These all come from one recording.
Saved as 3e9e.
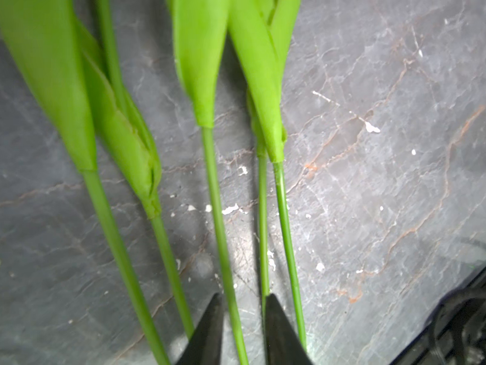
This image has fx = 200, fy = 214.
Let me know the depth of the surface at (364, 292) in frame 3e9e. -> about 0.158m
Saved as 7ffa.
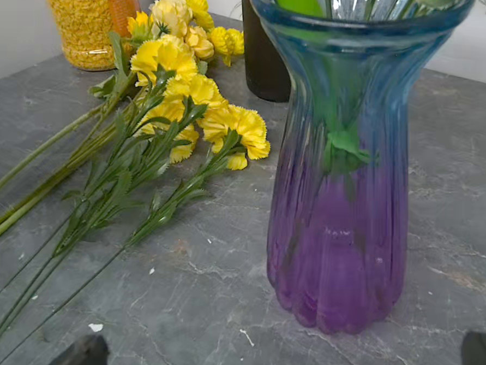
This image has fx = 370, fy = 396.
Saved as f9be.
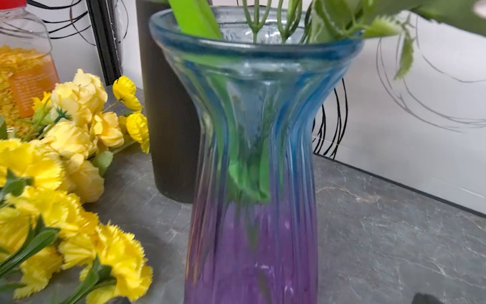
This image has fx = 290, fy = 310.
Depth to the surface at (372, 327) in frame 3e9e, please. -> about 0.164m
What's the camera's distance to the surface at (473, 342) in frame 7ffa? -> about 0.090m
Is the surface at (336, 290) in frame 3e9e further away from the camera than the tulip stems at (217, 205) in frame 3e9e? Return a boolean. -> true
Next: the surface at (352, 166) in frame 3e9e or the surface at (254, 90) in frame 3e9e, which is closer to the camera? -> the surface at (254, 90) in frame 3e9e
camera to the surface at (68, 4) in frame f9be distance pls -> about 0.645m
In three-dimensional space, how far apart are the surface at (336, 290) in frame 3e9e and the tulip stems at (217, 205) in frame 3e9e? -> about 0.110m
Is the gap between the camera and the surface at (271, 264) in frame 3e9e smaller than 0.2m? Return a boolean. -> true
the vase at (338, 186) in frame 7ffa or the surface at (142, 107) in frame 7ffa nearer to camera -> the vase at (338, 186) in frame 7ffa
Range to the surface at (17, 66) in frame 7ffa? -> about 0.700m
